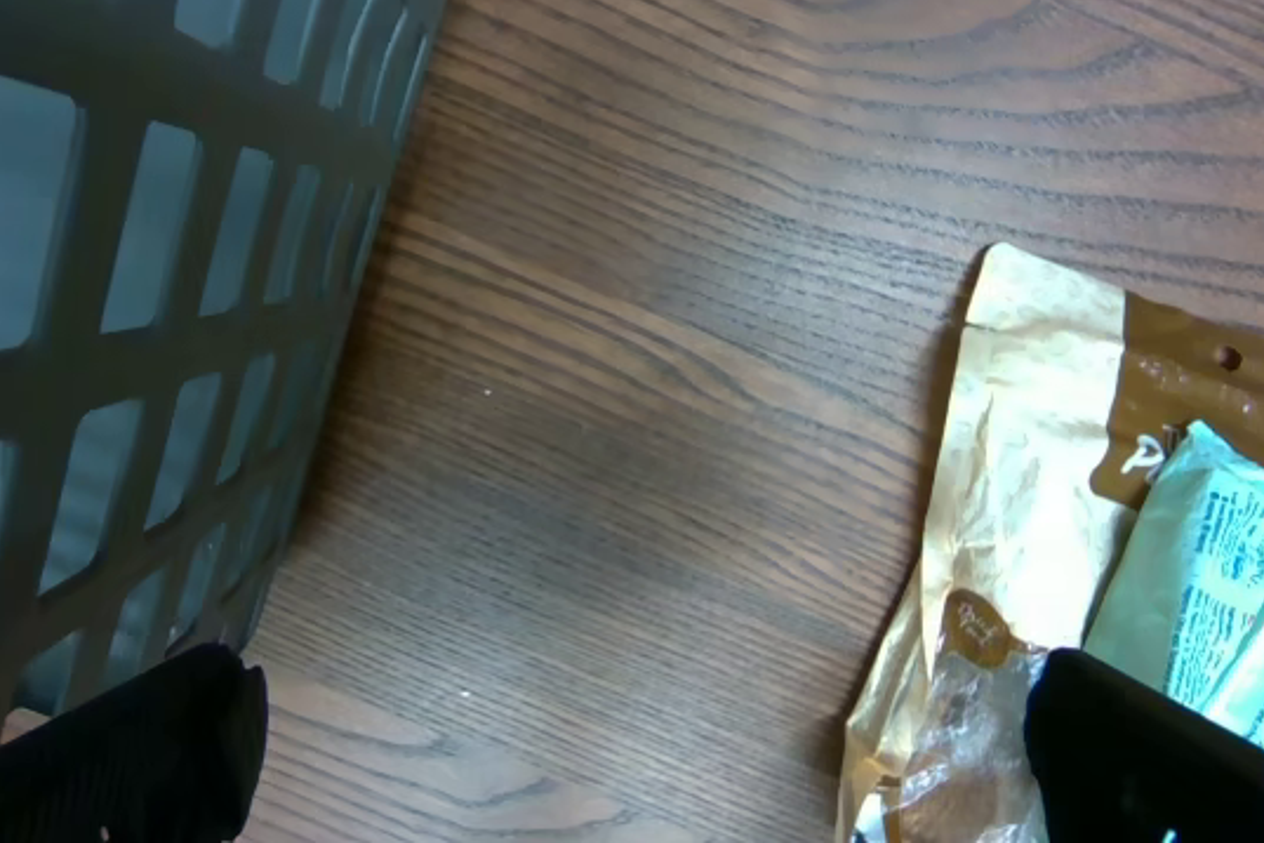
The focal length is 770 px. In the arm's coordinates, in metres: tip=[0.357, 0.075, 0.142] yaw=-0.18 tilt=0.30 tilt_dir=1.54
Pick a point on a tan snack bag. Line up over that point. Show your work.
Tan snack bag: pixel (1090, 368)
Going straight down, the gripper lands at: (638, 450)
Offset right in the image: about 0.129 m
Offset up in the image: about 0.030 m
Image right, in the arm's axes = (cos(yaw), sin(yaw)) = (cos(-0.18), sin(-0.18)) = (0.984, -0.179)
Image up, in the arm's axes = (-sin(yaw), cos(yaw)) = (0.179, 0.984)
Move = offset right * image right + offset up * image up = 0.129 * (0.984, -0.179) + 0.030 * (0.179, 0.984) = (0.132, 0.006) m
New position = tip + move = (0.357, 0.075) + (0.132, 0.006) = (0.489, 0.081) m
Distance to move = sqrt(0.132^2 + 0.006^2) = 0.132 m
Lined up already (within 0.02 m)? 0.132 >= 0.02, so no
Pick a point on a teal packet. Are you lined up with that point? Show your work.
Teal packet: pixel (1225, 622)
Going straight down, the gripper lands at: (638, 450)
Offset right in the image: about 0.152 m
Offset up in the image: about -0.031 m
Image right, in the arm's axes = (cos(yaw), sin(yaw)) = (cos(-0.18), sin(-0.18)) = (0.984, -0.179)
Image up, in the arm's axes = (-sin(yaw), cos(yaw)) = (0.179, 0.984)
Move = offset right * image right + offset up * image up = 0.152 * (0.984, -0.179) + (-0.031) * (0.179, 0.984) = (0.144, -0.058) m
New position = tip + move = (0.357, 0.075) + (0.144, -0.058) = (0.501, 0.017) m
Distance to move = sqrt(0.144^2 + (-0.058)^2) = 0.155 m
Lined up (within 0.02 m)? 0.155 >= 0.02, so no
